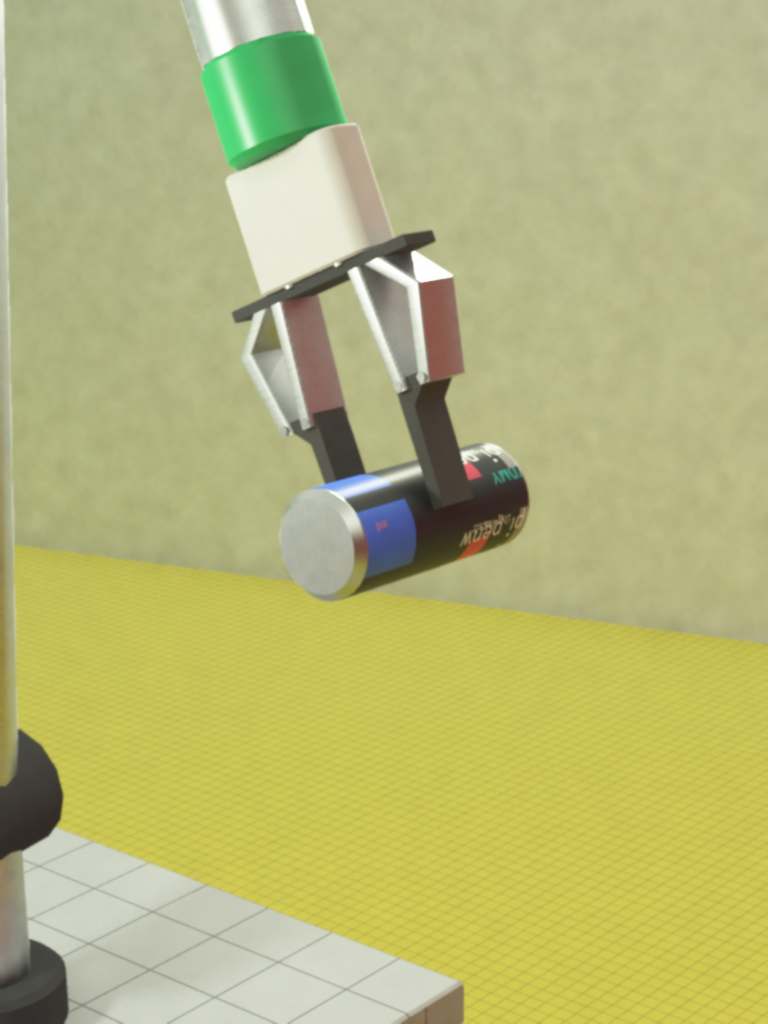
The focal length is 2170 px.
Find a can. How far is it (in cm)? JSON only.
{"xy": [398, 524], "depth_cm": 99.7}
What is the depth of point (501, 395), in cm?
458.2
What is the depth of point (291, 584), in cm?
491.4
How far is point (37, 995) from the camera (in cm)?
125.7
